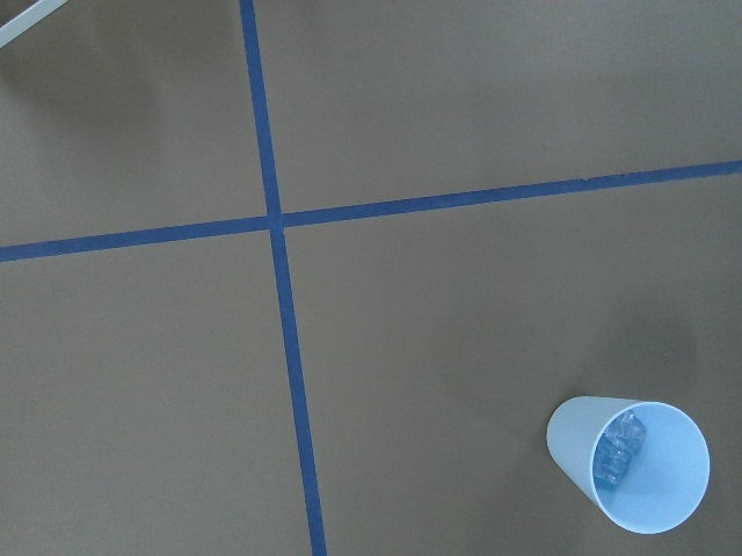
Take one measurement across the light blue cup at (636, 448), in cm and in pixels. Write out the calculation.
Real size ≈ 7.6 cm
Opposite edges: (588, 497), (676, 409)
Size in the image = √((676 − 588)² + (497 − 409)²) = 124 px
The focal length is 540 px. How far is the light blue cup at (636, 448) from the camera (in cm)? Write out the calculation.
Depth = focal length × real size / size in the image = 540 × 7.6 / 124 = 33.1 cm
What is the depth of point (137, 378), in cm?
36.8
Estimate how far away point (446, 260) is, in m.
0.40
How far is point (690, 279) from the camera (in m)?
0.42
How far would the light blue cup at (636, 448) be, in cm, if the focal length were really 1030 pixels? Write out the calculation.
Depth = focal length × real size / size in the image = 1030 × 7.6 / 124 = 63.1 cm
